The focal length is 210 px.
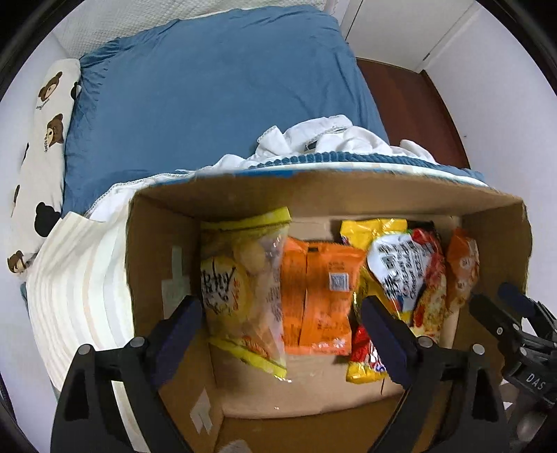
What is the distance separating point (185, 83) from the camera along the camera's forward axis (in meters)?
0.478

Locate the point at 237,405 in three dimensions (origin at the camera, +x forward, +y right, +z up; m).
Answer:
(0.195, -0.052, -0.199)

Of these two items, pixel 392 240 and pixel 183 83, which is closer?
pixel 392 240

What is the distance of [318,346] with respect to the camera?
18.4 cm

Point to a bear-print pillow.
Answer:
[45,139]

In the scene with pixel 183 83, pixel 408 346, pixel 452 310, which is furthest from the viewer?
pixel 183 83

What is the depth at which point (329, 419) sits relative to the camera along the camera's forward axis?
18.5 cm

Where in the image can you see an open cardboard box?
(330, 195)

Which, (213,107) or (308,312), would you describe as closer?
(308,312)

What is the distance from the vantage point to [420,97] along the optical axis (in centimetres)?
108.2

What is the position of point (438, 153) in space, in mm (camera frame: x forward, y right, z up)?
(1064, 1083, 598)

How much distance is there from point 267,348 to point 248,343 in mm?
19

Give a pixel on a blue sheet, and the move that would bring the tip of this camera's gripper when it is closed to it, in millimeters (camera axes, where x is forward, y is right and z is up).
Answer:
(215,86), offset (360, -194, 495)

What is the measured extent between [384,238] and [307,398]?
201mm

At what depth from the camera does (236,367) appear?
0.652 feet

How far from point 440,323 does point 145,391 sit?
10.33 inches

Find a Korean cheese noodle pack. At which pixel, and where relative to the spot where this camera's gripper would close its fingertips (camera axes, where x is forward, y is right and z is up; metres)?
(407, 275), offset (0.045, 0.122, 0.002)

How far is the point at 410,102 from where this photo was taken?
107.8cm

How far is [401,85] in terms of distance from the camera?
1084mm

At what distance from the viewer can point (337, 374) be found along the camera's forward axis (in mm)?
202

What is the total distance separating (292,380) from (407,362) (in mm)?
182
